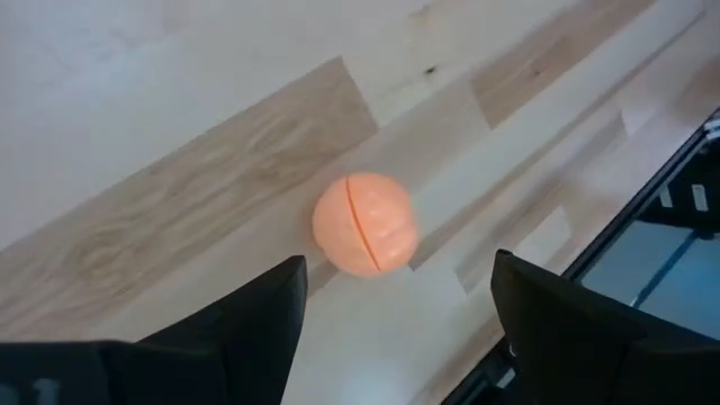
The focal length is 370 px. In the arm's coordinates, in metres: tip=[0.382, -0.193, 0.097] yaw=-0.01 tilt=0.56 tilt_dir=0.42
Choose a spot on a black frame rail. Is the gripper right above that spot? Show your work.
Black frame rail: pixel (639, 203)
Spot straight below the gripper: (306, 229)
Error right in the image ~ 0.330 m
Error up in the image ~ -0.007 m (measured in the arm's xy plane; from this camera angle, the point appears above the landing spot)
Image right, in the arm's axes = (cos(yaw), sin(yaw)) = (cos(-0.01), sin(-0.01)) = (1.000, -0.010)
Image up, in the arm's axes = (-sin(yaw), cos(yaw)) = (0.010, 1.000)
Move = error right * image right + error up * image up = 0.330 * (1.000, -0.010) + (-0.007) * (0.010, 1.000) = (0.330, -0.010) m
Target = tip + move = (0.382, -0.193) + (0.330, -0.010) = (0.712, -0.203) m
Length of the move = sqrt(0.330**2 + (-0.010)**2) = 0.330 m
Lined up (within 0.02 m)? 0.330 >= 0.02, so no
